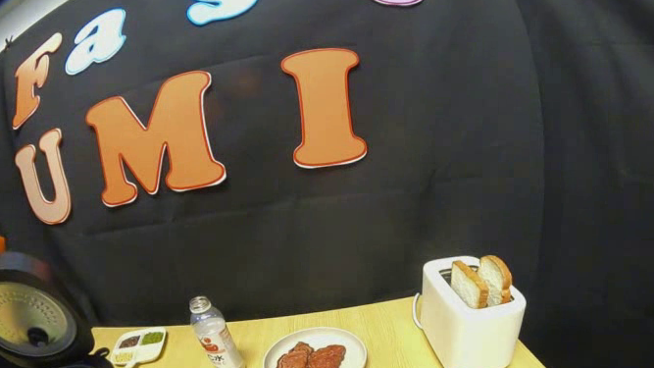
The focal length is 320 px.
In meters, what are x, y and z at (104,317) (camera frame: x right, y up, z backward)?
(-0.757, -0.439, -0.753)

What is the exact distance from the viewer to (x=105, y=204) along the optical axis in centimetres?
68.2

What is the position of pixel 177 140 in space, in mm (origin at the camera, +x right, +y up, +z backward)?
(-344, 126, -669)

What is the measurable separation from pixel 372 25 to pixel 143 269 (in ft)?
2.972

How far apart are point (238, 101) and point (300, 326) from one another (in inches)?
23.51

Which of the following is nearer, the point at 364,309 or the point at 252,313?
the point at 364,309

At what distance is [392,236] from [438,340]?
1.133ft

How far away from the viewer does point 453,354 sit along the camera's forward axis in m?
0.382

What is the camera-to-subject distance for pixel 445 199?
0.740m

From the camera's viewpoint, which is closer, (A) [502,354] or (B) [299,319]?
(A) [502,354]

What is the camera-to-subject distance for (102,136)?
2.106ft

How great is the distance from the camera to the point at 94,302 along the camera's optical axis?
0.740 m

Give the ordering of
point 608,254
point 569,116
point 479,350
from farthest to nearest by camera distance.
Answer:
point 569,116, point 608,254, point 479,350

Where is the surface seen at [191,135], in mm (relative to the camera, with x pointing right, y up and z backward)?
(-310, 136, -672)

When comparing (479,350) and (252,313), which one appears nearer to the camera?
(479,350)

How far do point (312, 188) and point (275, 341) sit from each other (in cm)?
40.1

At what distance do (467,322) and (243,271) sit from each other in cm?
55.4

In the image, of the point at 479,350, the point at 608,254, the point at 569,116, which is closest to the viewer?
the point at 479,350

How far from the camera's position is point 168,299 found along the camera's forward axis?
2.430 feet

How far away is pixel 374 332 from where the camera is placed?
579mm

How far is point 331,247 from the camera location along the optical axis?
749 mm

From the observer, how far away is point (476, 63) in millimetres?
686

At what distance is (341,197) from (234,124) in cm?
31.4
